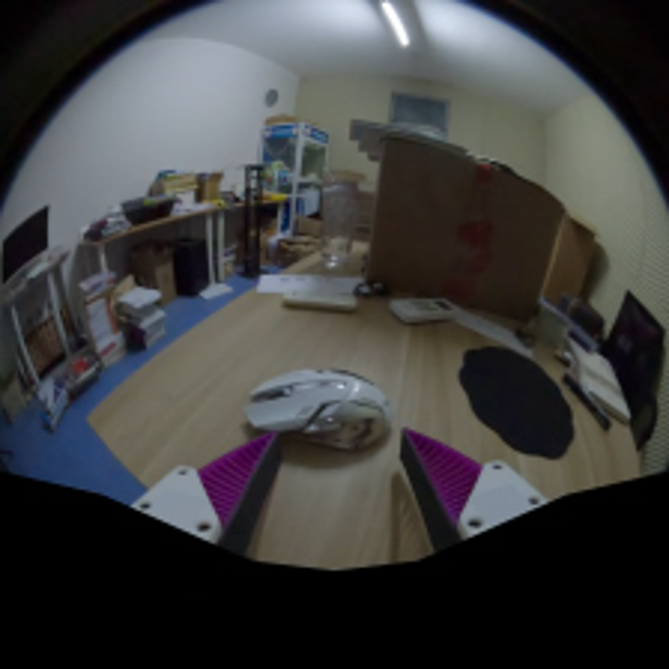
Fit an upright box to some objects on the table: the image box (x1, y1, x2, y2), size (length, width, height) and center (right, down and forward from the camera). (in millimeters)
white computer mouse: [245, 370, 391, 451], [121, 54, 40], [-14, 64, 213] mm

